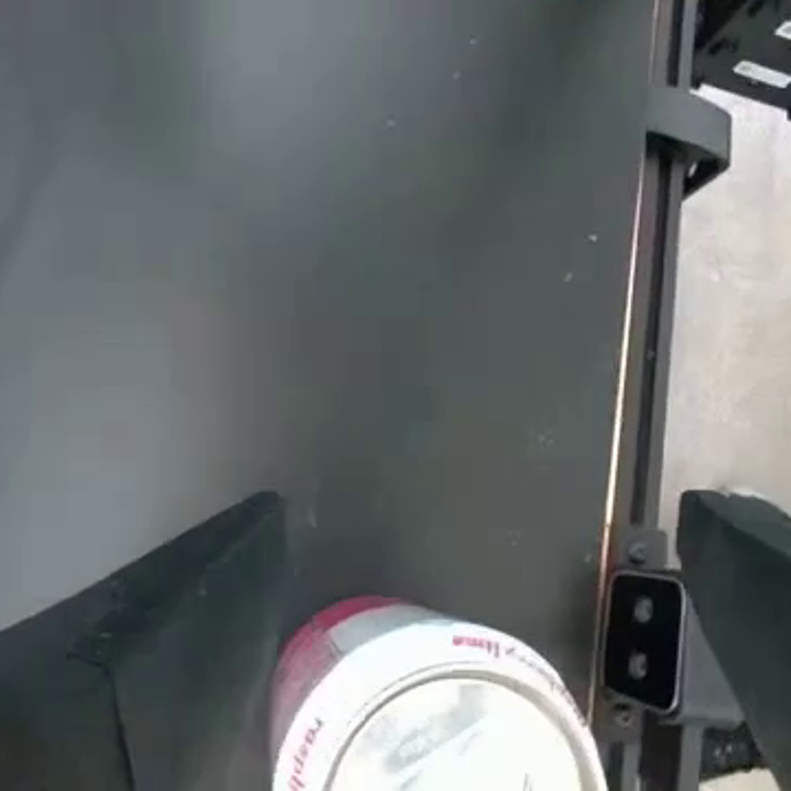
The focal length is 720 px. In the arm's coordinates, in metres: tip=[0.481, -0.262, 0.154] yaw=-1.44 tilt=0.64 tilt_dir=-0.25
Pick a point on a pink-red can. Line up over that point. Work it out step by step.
Pink-red can: at (429, 704)
Where the gripper would land: (345, 555)
Error right in the image ~ -0.002 m
Error up in the image ~ -0.029 m
Image right, in the arm's axes = (cos(yaw), sin(yaw)) = (cos(-1.44), sin(-1.44)) = (0.130, -0.991)
Image up, in the arm's axes = (-sin(yaw), cos(yaw)) = (0.991, 0.130)
Move = error right * image right + error up * image up = -0.002 * (0.130, -0.991) + (-0.029) * (0.991, 0.130) = (-0.029, -0.002) m
New position = tip + move = (0.481, -0.262) + (-0.029, -0.002) = (0.452, -0.264) m
Distance to move = sqrt((-0.029)**2 + (-0.002)**2) = 0.029 m
Lined up before the move (within 0.02 m)? 0.029 >= 0.02, so no
